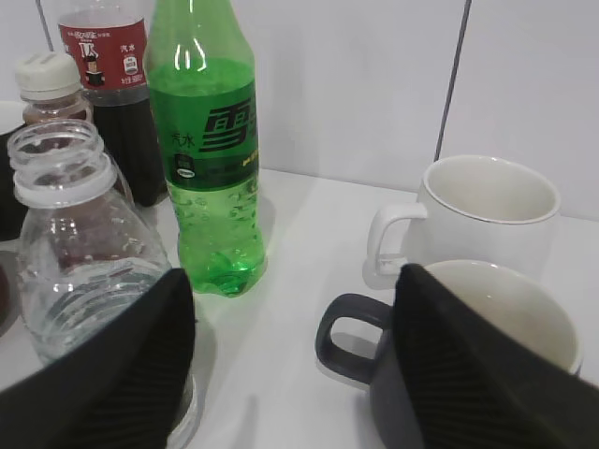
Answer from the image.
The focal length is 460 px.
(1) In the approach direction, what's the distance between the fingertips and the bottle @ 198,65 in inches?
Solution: Close to 6 in.
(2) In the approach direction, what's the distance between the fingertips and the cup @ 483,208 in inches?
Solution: Close to 8 in.
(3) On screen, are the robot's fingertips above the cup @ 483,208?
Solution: No.
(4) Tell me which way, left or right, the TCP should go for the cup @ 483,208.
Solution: Right.
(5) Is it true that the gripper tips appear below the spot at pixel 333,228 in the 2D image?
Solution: Yes.
